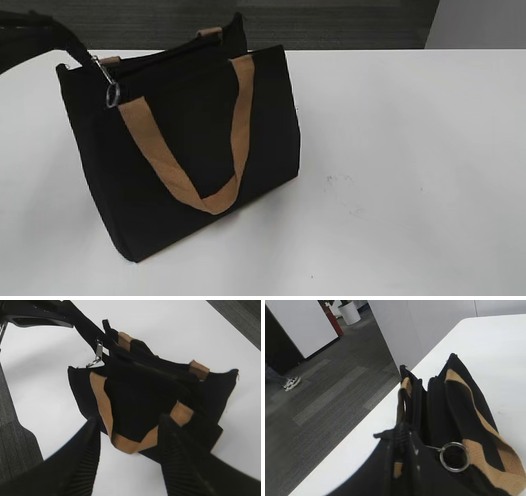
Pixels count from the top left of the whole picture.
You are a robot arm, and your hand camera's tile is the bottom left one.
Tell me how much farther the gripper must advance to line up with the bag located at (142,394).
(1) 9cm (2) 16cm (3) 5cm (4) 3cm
(2) 16cm

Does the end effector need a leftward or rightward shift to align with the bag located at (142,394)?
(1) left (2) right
(2) right

